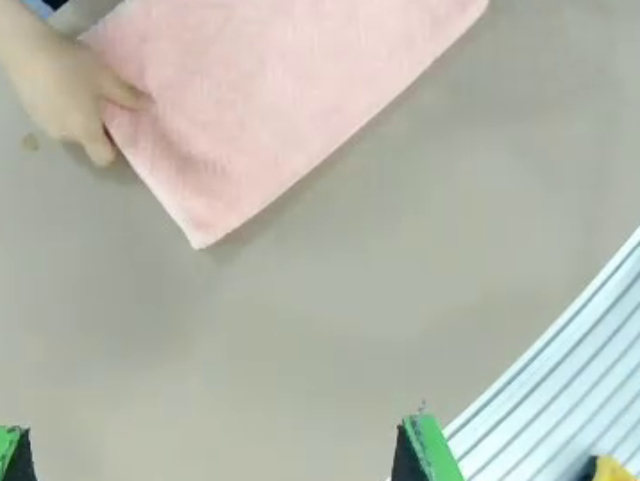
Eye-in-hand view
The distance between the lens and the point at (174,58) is 61.8 cm.
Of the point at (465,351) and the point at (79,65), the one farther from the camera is the point at (465,351).
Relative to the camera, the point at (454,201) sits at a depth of 65.5 cm.
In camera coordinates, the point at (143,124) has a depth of 60.6 cm.
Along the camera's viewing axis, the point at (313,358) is 62.4 cm out.
